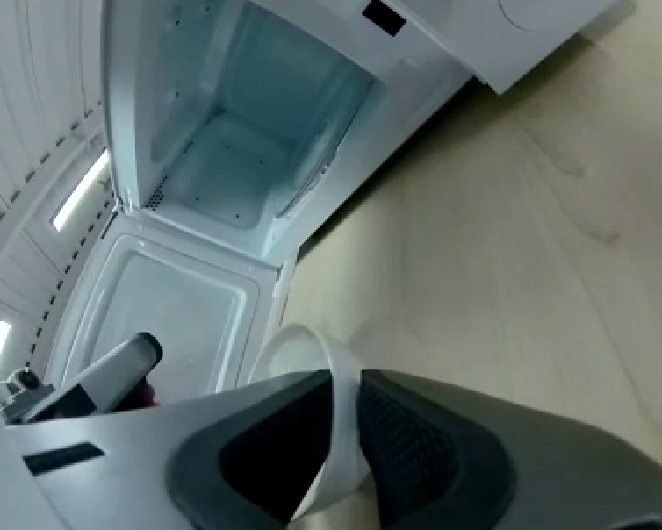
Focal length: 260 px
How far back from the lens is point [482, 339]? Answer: 10.4 cm
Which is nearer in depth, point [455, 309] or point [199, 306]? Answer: point [455, 309]
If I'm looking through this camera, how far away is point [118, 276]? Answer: 28.5 cm
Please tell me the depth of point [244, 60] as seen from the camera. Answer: 34.4 cm
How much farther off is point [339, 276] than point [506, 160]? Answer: 13.4 cm
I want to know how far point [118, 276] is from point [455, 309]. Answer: 36.0 cm
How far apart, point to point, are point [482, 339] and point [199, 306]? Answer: 32.6 cm
